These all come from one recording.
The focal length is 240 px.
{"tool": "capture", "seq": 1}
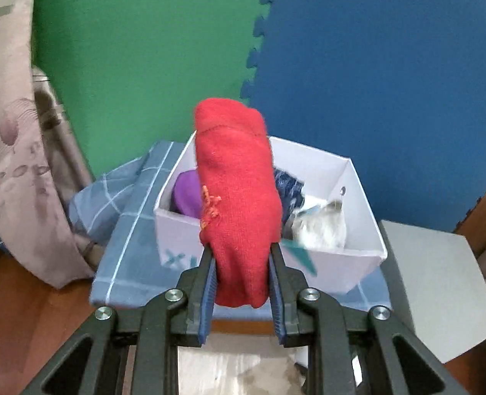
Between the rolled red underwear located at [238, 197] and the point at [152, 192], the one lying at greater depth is the point at [152, 192].
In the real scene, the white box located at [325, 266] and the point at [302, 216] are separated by 2.8 in, point to point.
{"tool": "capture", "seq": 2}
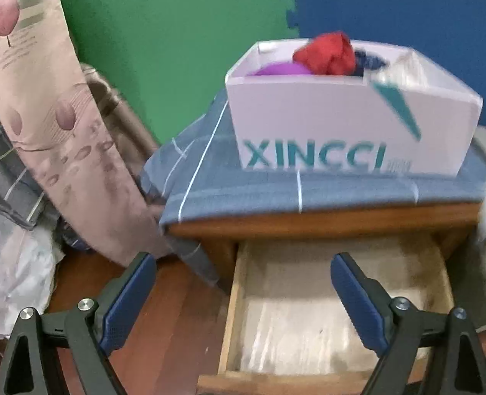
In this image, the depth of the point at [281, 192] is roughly 9.4 in.
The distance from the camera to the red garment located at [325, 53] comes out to 8.3 in.
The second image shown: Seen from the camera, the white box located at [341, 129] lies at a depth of 8.7 in.
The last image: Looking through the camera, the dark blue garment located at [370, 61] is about 8.8 in away.
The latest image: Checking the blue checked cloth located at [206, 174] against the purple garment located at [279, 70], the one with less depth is the purple garment.
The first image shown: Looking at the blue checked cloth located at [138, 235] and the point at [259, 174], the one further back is the blue checked cloth located at [138, 235].
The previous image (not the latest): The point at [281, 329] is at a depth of 2.8 in.
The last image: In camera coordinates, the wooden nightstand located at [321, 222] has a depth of 9.2 in.
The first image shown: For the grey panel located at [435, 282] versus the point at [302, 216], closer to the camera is the point at [302, 216].
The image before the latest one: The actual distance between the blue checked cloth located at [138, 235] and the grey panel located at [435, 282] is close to 26.3 in.
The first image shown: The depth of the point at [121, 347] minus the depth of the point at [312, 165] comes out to -15.2 in.
